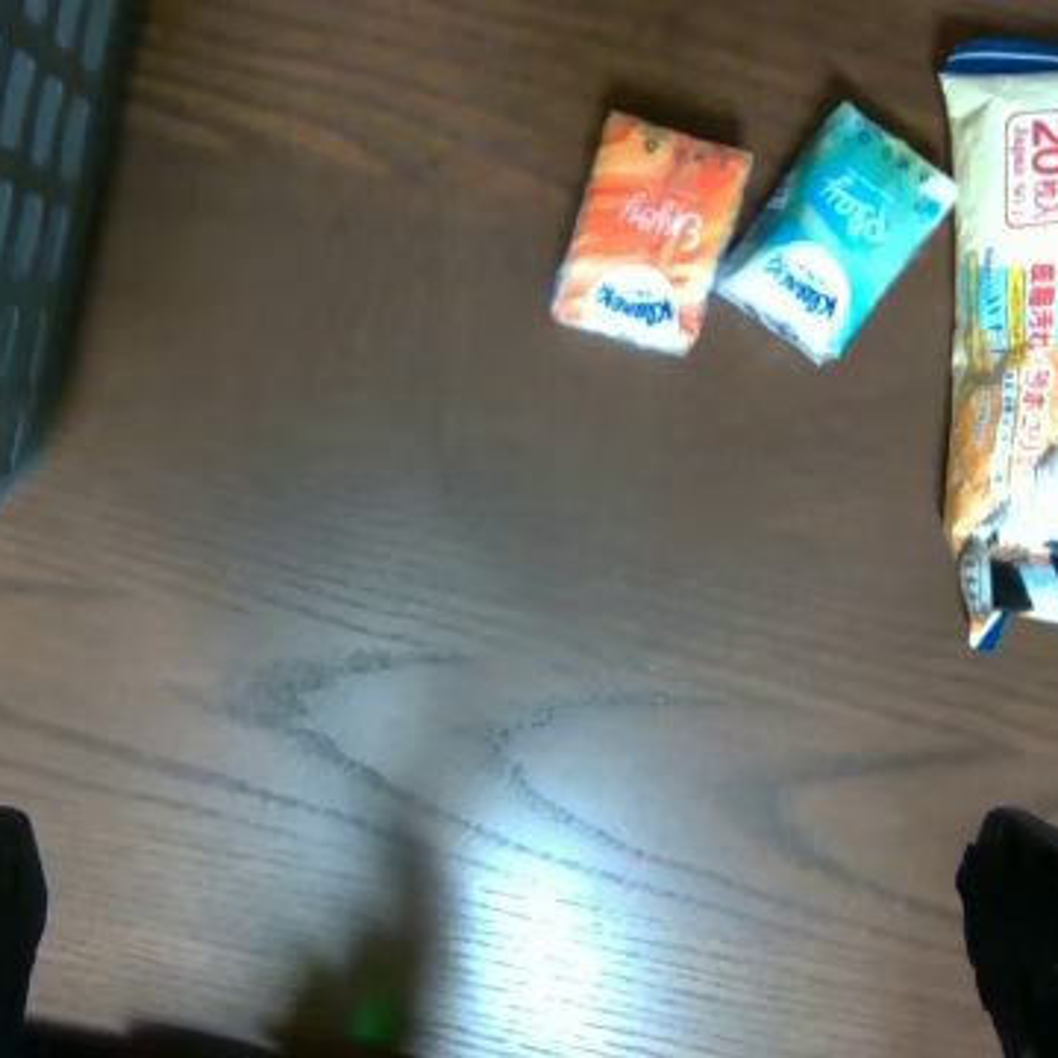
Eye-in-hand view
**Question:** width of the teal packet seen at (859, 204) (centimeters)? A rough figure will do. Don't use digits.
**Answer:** Five centimetres

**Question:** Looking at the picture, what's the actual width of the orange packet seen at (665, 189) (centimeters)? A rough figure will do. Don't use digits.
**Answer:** Five centimetres

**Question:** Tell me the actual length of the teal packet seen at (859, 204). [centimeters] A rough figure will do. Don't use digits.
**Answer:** Eight centimetres

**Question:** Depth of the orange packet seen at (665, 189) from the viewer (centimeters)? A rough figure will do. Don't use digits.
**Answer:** Thirty-three centimetres

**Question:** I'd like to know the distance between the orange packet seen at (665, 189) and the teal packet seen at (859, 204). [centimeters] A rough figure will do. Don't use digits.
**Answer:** Seven centimetres

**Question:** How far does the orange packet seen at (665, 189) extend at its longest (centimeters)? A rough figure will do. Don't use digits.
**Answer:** Seven centimetres

